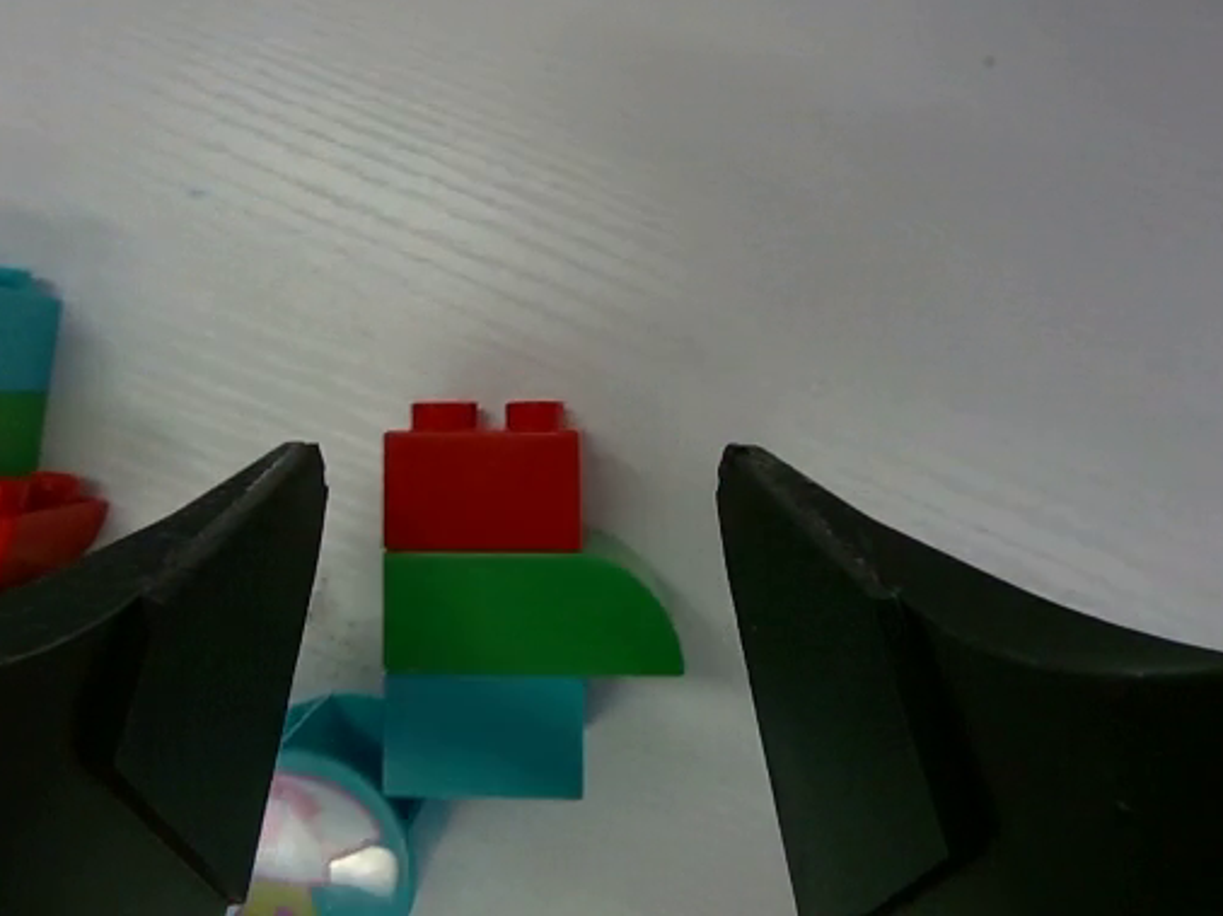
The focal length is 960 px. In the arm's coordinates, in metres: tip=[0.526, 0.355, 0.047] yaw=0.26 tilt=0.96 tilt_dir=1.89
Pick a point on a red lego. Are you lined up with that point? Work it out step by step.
Red lego: at (472, 487)
Where the gripper would land, going straight down: (518, 464)
Gap right in the picture: about -0.007 m
Gap up in the picture: about -0.004 m
Picture right, in the arm's axes = (cos(yaw), sin(yaw)) = (cos(0.26), sin(0.26)) = (0.966, 0.257)
Picture up, in the arm's axes = (-sin(yaw), cos(yaw)) = (-0.257, 0.966)
Move = gap right * picture right + gap up * picture up = -0.007 * (0.966, 0.257) + (-0.004) * (-0.257, 0.966) = (-0.006, -0.006) m
New position = tip + move = (0.526, 0.355) + (-0.006, -0.006) = (0.520, 0.349) m
Length of the move = sqrt((-0.006)^2 + (-0.006)^2) = 0.008 m
Lined up (within 0.02 m)? 0.008 < 0.02, so yes
